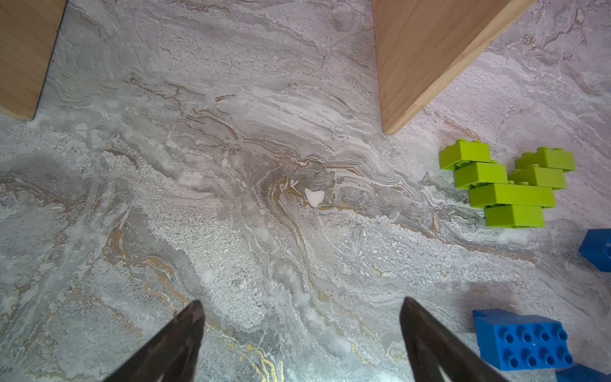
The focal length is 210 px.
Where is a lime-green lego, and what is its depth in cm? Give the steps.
Pixel: (463, 153)
Opposite edges: (460, 139), (466, 165)
Size in pixels = √((466 − 460)² + (165 − 139)²) = 27 px
Real size ≈ 2.6 cm
Distance from the camera = focal length × real size / size in pixels = 210 × 2.6 / 27 = 20.2 cm
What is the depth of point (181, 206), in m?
0.215
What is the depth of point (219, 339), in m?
0.193
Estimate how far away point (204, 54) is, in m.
0.253
